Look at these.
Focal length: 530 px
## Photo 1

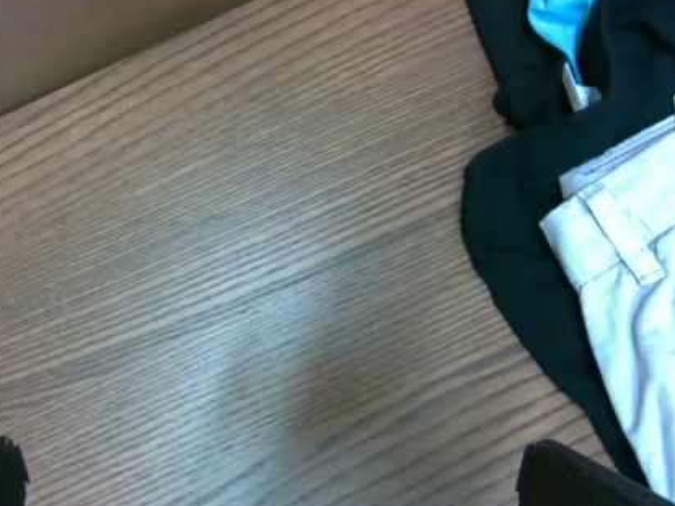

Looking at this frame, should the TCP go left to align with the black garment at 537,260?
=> No
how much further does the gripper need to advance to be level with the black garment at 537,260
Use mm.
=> 191
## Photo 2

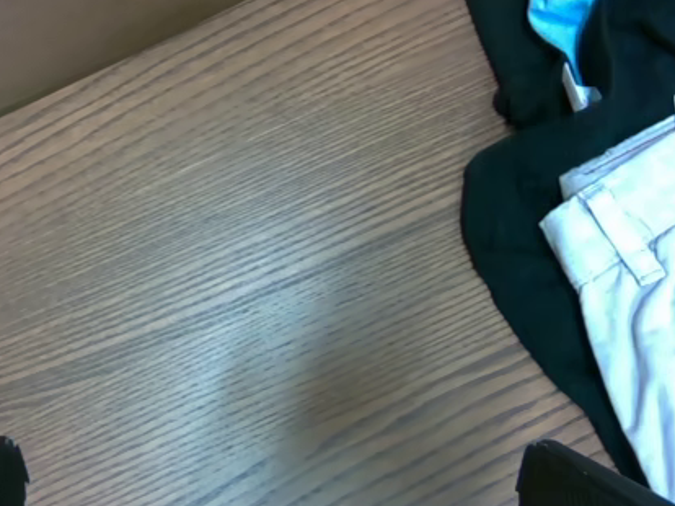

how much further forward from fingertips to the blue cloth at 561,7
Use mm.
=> 244
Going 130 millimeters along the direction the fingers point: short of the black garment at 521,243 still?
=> Yes
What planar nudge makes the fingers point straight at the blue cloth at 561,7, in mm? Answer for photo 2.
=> 154 right and 84 up
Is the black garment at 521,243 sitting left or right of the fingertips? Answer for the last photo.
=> right
